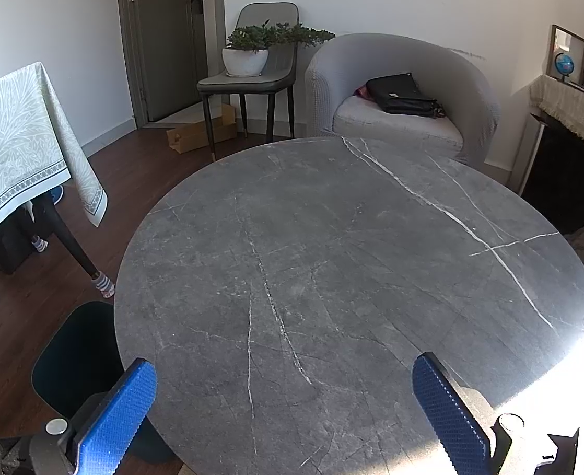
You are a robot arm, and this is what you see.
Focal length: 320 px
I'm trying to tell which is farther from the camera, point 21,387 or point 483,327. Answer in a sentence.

Of point 21,387 and point 483,327, the one sitting further away is point 21,387.

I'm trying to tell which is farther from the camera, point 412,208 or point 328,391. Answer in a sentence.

Of point 412,208 and point 328,391, the one sitting further away is point 412,208.

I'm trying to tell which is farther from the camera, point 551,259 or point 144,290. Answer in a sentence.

Of point 551,259 and point 144,290, the one sitting further away is point 551,259.

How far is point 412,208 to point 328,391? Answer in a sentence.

A string stretched from point 412,208 to point 328,391 would measure 221 millimeters.

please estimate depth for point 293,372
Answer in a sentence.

In camera coordinates, point 293,372 has a depth of 178 millimeters.

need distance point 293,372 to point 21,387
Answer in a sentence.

Taking depth into account, point 293,372 and point 21,387 are 939 millimeters apart.

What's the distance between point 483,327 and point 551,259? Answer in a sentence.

In the real scene, point 483,327 and point 551,259 are separated by 157 millimeters, point to point.

